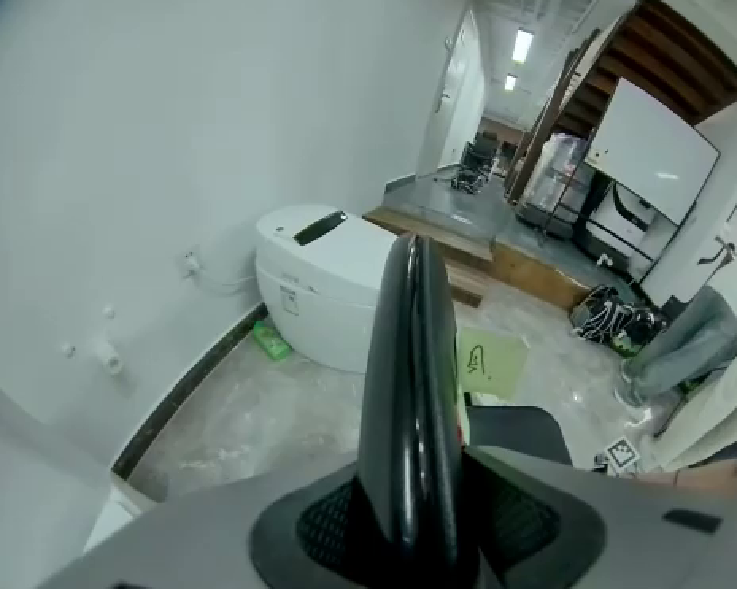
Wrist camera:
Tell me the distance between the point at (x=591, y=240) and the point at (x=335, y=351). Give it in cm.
286.4 cm
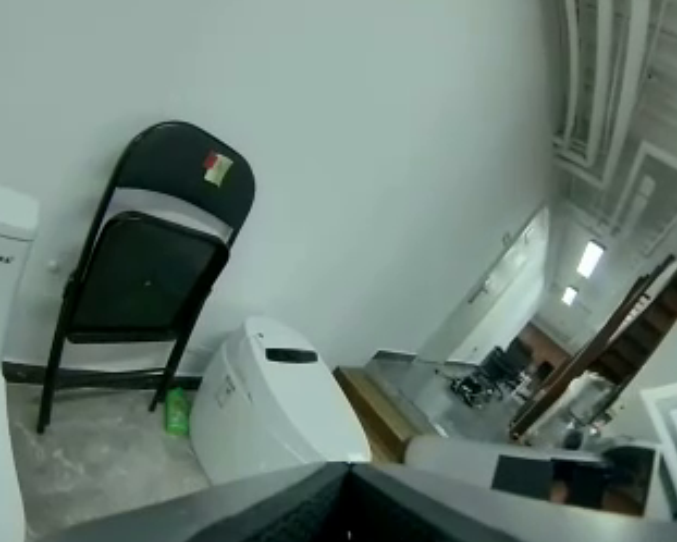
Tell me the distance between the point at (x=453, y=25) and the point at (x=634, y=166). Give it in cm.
177.3 cm
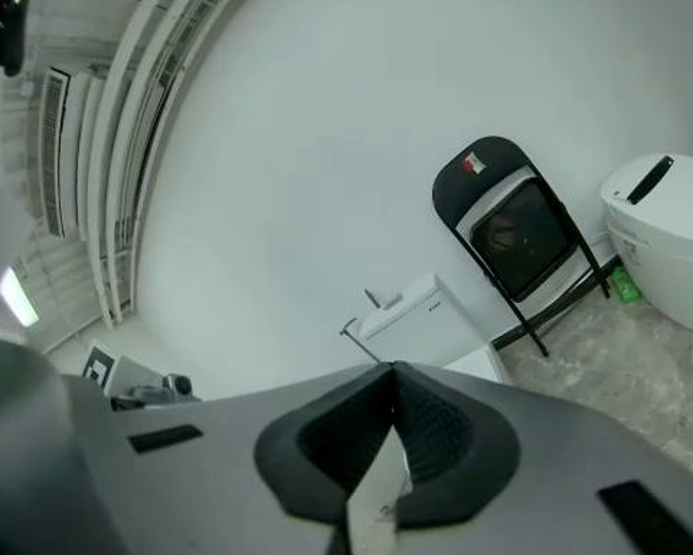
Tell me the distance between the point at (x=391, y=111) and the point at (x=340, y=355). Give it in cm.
140.1 cm
